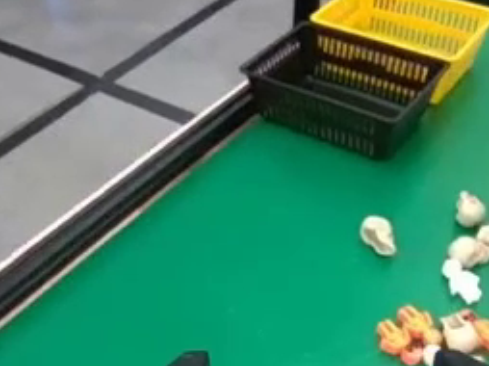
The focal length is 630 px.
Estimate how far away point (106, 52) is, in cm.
217.7
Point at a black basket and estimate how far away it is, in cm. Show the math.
Position in the image: (370, 85)
Endpoints: (258, 55), (421, 115)
Size in pixels = sqrt((421 - 258)^2 + (115 - 55)^2) = 174 px
Real size: about 15.4 cm
Distance = focal length * real size / size in pixels = 630 * 15.4 / 174 = 55.8 cm
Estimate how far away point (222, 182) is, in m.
0.506
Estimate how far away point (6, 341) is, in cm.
40.2
